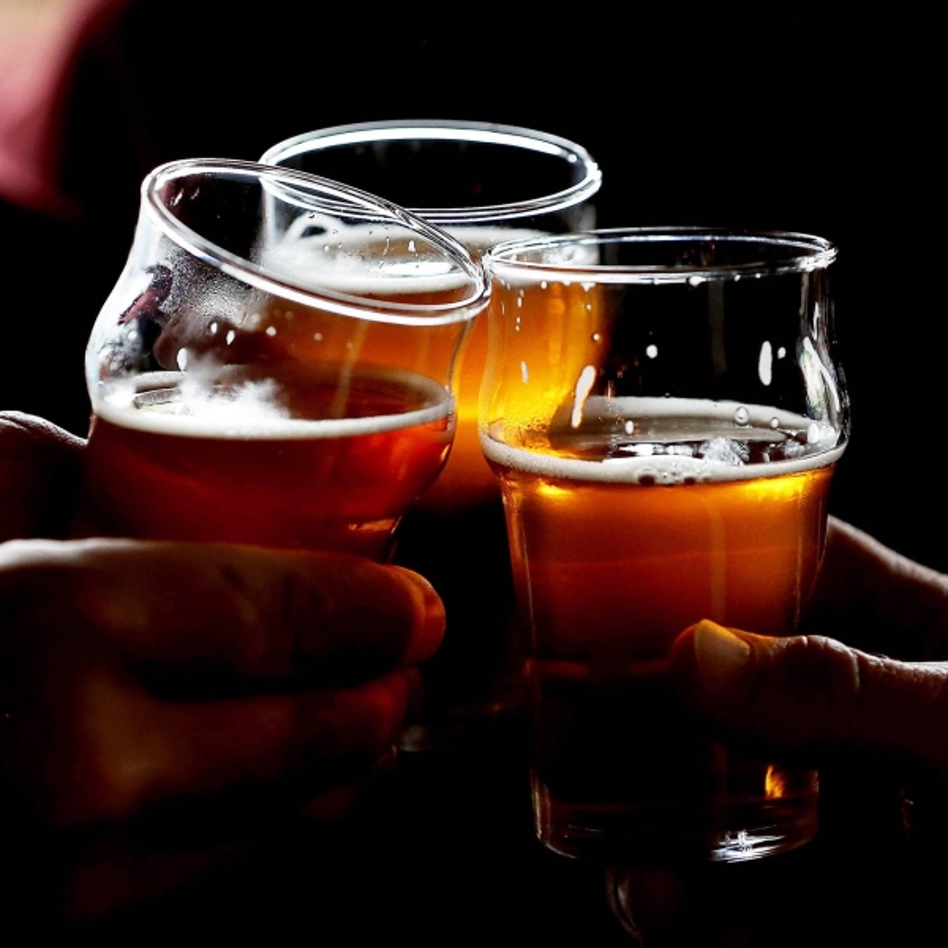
[request] I'm curious how long the glass rim at pixel [662, 274] is. (Unit: centimetres) A rough figure will do. Just the number.
[reply] 7
